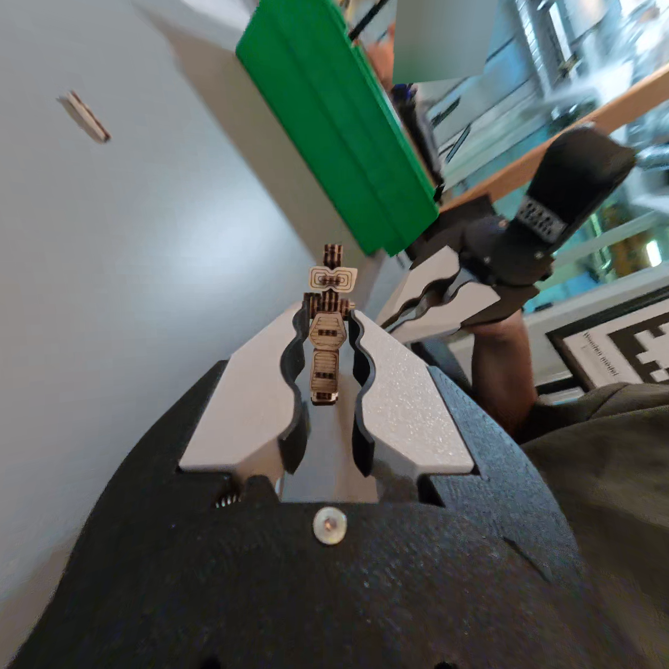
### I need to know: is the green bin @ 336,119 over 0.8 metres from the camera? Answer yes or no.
no

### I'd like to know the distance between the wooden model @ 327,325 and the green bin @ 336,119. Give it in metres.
0.282 metres

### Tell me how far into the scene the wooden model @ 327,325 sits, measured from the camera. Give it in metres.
0.140 metres

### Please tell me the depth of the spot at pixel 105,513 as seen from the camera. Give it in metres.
0.055 metres

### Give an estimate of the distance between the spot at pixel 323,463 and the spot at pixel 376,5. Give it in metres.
1.307 metres

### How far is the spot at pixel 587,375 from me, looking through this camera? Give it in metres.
0.585 metres

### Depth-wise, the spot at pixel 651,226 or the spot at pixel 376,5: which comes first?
the spot at pixel 376,5

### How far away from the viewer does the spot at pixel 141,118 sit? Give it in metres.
0.161 metres

